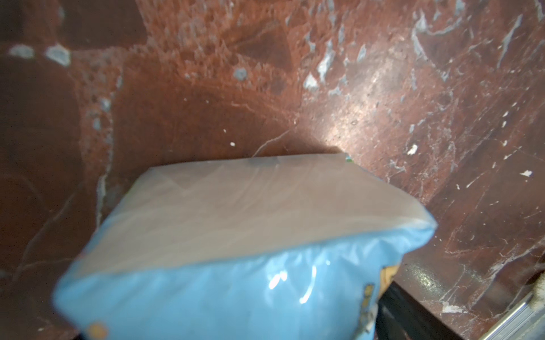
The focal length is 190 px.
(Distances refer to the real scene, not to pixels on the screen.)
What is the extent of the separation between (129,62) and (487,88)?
17.4cm

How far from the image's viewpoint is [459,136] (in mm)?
113

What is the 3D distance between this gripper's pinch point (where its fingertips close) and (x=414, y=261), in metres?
0.125

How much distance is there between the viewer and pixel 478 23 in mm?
90

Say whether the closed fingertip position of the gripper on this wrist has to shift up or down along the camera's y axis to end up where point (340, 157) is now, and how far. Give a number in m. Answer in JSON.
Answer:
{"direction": "up", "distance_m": 0.056}

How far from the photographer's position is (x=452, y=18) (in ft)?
0.284

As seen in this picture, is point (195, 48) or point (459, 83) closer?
point (195, 48)

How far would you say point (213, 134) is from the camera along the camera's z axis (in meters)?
0.082

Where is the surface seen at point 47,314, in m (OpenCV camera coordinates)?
(-0.112, 0.068, 0.095)

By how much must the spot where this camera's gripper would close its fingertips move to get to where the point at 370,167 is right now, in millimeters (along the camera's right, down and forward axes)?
(55, -51, 11)

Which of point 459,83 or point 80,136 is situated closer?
point 80,136

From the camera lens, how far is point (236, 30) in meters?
0.070

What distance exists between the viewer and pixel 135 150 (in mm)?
77

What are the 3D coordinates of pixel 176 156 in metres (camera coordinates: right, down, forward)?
(-0.041, -0.005, 0.082)

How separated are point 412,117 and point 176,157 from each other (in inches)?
4.68

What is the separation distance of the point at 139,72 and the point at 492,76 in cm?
17.1

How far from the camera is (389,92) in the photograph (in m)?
0.093

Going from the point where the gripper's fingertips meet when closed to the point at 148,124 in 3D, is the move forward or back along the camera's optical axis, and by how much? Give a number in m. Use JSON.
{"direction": "back", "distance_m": 0.020}

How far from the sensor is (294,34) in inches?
2.95

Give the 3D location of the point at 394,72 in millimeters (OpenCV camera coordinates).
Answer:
(58, -43, 90)

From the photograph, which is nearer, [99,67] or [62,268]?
[99,67]

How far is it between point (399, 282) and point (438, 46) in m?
0.157

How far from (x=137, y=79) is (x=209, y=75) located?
0.98 inches

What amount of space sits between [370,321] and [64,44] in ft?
0.431

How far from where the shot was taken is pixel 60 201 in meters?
0.078
